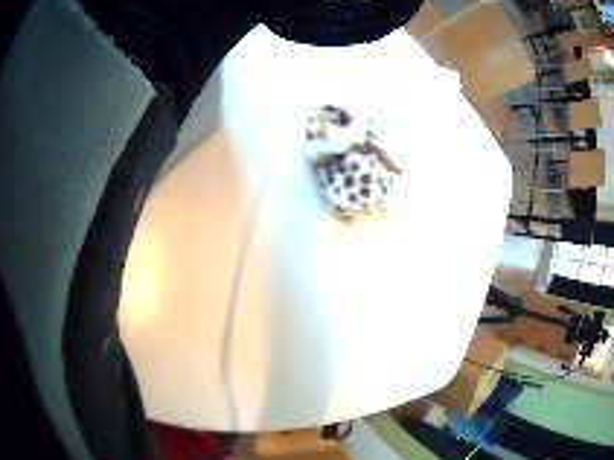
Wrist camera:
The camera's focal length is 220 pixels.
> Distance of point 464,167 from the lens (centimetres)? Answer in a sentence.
Looking through the camera, point 464,167 is about 38.8cm away.
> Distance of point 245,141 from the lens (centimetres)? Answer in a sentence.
Looking through the camera, point 245,141 is about 24.5cm away.
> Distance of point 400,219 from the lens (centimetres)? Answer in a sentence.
Looking through the camera, point 400,219 is about 34.2cm away.
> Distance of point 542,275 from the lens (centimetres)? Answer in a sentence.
Looking through the camera, point 542,275 is about 241.6cm away.
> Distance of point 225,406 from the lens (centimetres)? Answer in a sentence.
Looking through the camera, point 225,406 is about 27.4cm away.
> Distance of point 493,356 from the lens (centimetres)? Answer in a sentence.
Looking through the camera, point 493,356 is about 133.8cm away.
